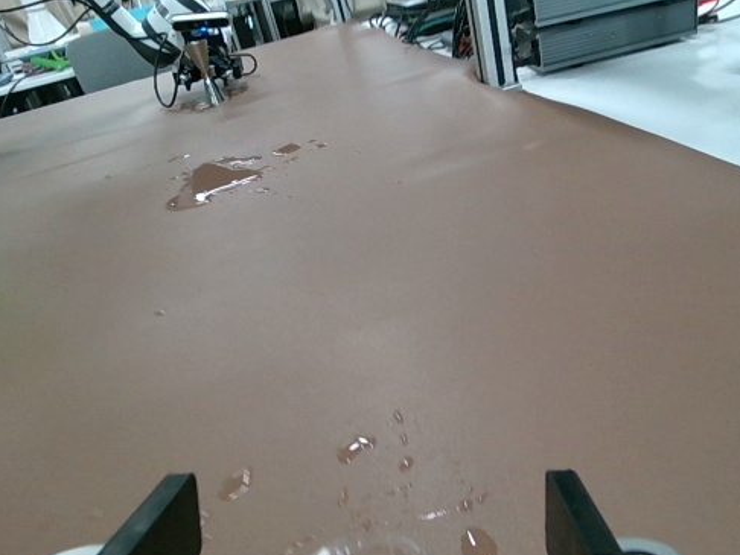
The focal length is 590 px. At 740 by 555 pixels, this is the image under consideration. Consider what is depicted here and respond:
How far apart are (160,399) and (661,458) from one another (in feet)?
0.971

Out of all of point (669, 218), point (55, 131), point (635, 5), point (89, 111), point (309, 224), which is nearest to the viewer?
point (669, 218)

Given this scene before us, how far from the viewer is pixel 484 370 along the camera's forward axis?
331mm

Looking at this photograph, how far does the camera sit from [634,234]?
1.338 feet

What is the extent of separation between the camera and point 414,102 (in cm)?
83.9

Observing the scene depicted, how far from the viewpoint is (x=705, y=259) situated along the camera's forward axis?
36.2 cm

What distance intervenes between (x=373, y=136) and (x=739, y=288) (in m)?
0.507

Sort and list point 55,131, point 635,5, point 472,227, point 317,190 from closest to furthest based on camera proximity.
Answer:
point 472,227 → point 317,190 → point 635,5 → point 55,131

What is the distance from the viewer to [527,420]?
293 millimetres

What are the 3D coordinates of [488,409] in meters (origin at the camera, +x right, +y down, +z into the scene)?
(0.062, 0.069, 0.306)

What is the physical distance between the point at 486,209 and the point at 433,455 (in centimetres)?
26.6

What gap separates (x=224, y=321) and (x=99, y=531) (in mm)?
175

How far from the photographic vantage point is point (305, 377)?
0.368 metres

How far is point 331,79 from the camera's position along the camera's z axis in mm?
1119

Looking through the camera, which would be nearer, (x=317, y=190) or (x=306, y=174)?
(x=317, y=190)

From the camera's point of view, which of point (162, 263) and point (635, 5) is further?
point (635, 5)

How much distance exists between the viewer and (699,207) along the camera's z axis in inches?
16.39

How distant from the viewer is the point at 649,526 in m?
0.229

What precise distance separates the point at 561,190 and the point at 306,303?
0.236m

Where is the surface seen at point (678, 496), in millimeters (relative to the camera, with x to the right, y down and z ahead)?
(128, 91, 236)

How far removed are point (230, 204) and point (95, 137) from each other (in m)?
0.672

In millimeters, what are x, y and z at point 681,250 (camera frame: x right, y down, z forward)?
(208, -18, 377)

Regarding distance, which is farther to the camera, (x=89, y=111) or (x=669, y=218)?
(x=89, y=111)
